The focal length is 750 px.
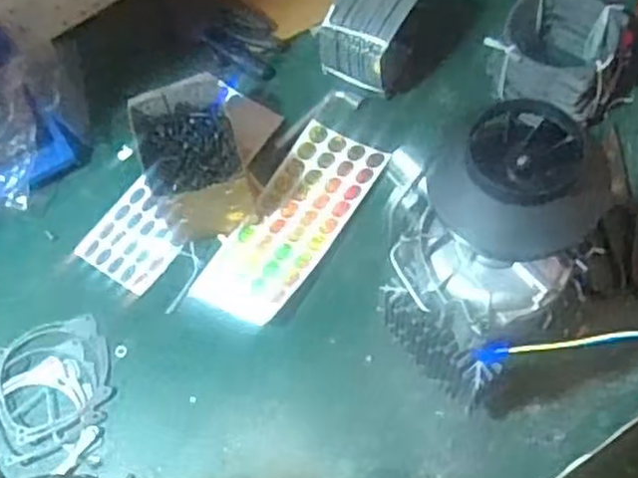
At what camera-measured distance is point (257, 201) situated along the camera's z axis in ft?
2.71

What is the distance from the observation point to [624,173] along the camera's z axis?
81.0 centimetres

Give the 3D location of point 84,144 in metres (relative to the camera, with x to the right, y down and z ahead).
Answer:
(-0.277, -0.110, 0.881)

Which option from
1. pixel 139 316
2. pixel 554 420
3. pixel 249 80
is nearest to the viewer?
pixel 554 420

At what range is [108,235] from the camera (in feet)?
2.70

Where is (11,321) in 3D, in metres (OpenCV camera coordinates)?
(-0.330, 0.088, 0.786)

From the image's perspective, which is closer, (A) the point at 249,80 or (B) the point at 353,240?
(B) the point at 353,240

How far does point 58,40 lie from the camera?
0.96 metres

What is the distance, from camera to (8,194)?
81.1 centimetres

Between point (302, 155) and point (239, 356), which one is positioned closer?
point (239, 356)

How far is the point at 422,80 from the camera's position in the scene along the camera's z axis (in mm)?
898

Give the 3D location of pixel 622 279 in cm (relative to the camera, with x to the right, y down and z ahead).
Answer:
(29.6, 4.1, 74.6)

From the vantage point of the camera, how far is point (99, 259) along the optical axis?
2.660 feet

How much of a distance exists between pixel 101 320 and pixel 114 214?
0.12 m

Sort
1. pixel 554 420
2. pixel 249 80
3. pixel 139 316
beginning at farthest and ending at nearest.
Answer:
1. pixel 249 80
2. pixel 139 316
3. pixel 554 420

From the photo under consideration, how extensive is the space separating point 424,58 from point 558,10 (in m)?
0.15

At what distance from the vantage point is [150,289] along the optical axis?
791 millimetres

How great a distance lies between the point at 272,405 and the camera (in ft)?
2.39

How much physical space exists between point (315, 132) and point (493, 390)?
35.0cm

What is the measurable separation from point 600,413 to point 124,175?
0.56 meters

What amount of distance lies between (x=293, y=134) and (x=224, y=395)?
1.026ft

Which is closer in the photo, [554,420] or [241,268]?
[554,420]

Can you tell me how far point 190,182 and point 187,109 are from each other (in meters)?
0.09
